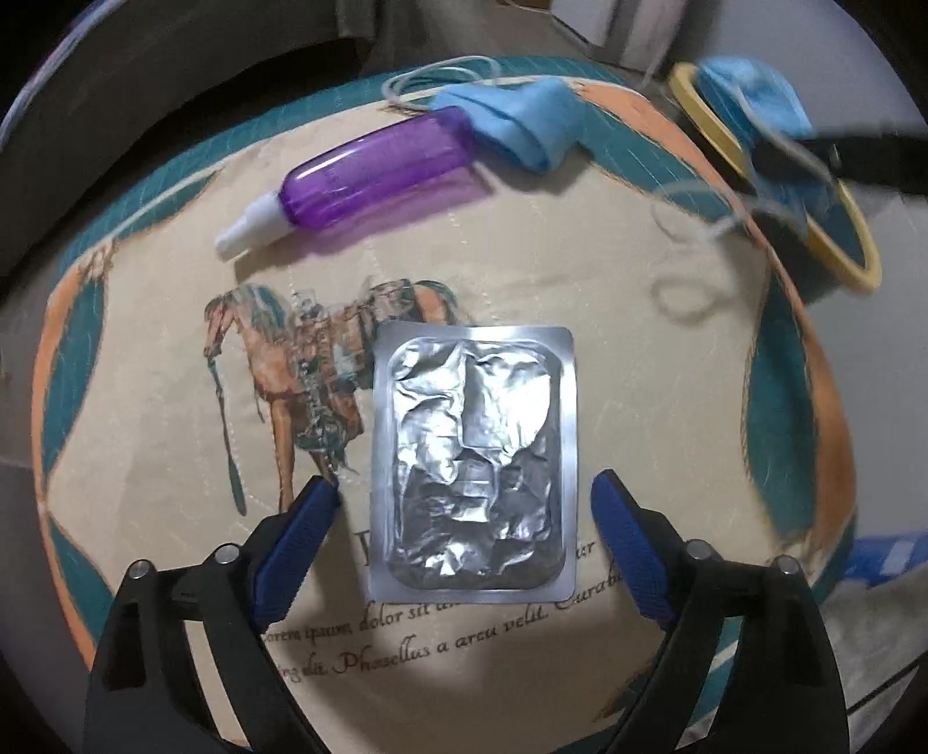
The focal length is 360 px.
width of the foil blister pack located at (475, 409) in scene:
6.9 cm
